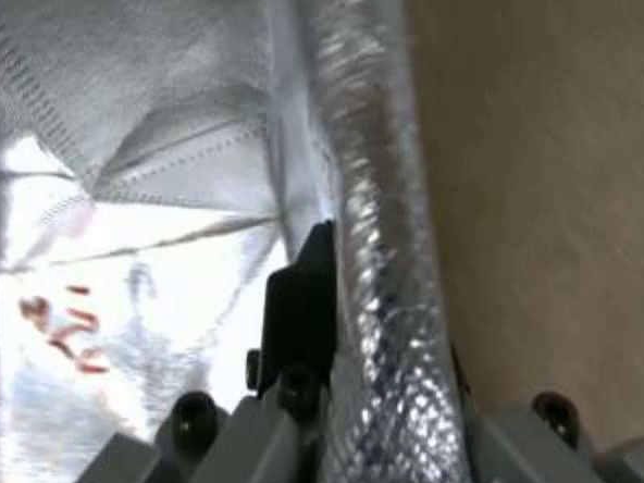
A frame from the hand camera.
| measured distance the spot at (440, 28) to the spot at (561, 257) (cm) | 15 |
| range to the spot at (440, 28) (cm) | 40 |
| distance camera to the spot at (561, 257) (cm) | 36 |
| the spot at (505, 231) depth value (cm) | 36 |
